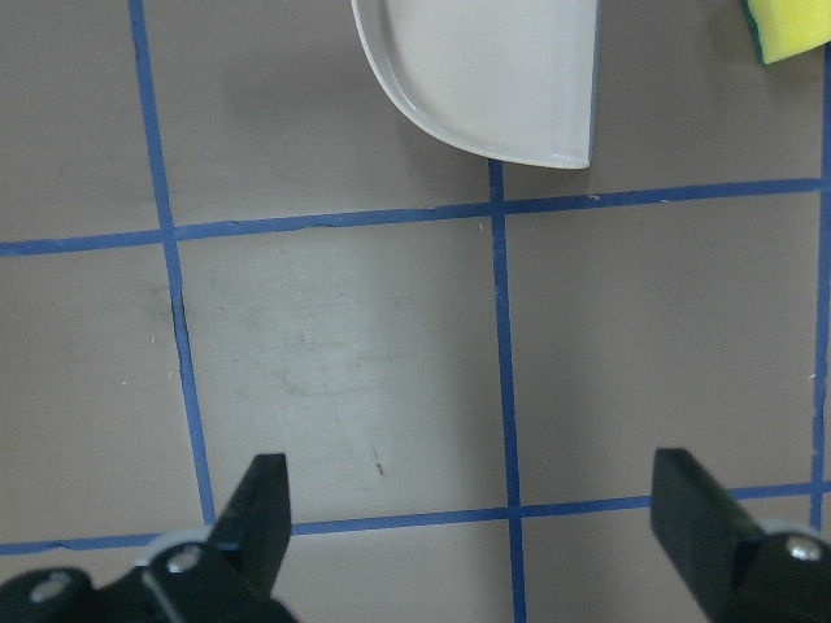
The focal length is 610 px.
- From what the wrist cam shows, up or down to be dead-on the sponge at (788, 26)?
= up
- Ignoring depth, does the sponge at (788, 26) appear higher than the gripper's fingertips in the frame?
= yes
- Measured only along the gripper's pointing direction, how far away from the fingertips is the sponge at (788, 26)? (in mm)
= 284
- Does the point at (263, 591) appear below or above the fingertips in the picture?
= below
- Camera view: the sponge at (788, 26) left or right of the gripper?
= right
